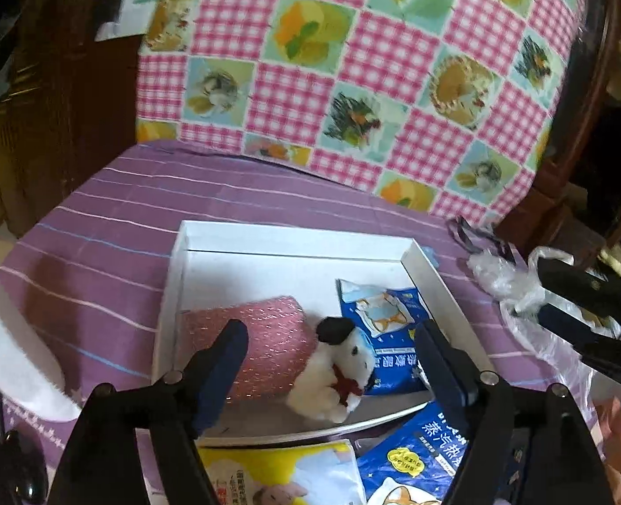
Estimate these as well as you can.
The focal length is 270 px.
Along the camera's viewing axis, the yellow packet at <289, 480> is 10.7 centimetres out.
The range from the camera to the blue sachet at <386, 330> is 23.8 centimetres.
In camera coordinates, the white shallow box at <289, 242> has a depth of 28.6 centimetres.
